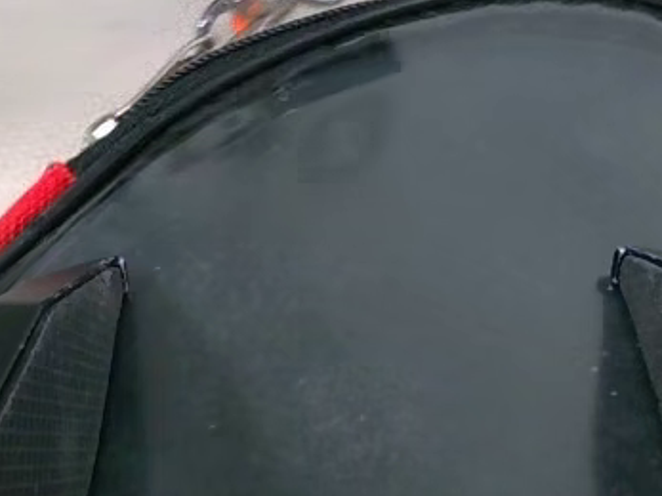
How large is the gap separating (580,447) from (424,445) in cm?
2.0

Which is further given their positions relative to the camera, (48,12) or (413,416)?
(48,12)

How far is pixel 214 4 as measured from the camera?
145mm

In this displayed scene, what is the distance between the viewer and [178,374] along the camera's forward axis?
0.323ft

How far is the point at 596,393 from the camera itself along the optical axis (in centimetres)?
10.0

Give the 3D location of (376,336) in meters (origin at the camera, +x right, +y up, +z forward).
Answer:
(0.006, -0.012, 0.102)

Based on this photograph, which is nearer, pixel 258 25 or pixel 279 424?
pixel 279 424

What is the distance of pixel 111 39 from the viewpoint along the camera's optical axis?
14.6 cm

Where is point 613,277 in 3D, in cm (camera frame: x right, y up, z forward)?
(4.0, -0.4, 10.9)

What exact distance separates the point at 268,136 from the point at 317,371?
3.8 centimetres

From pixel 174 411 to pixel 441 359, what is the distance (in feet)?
0.117

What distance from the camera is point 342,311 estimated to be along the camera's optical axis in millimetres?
103

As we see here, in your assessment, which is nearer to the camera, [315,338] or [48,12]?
[315,338]

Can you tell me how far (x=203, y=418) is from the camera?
3.78 inches

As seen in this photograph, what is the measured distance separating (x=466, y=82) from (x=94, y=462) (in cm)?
8.0

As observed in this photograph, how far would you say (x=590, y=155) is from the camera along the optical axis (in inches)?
4.70

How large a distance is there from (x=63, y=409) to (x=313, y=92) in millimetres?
64

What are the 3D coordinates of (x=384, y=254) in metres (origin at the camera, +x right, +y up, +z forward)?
(0.007, -0.001, 0.108)

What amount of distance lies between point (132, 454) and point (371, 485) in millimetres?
30

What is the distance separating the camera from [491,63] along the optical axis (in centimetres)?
12.5

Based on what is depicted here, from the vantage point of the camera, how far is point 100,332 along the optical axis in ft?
0.299
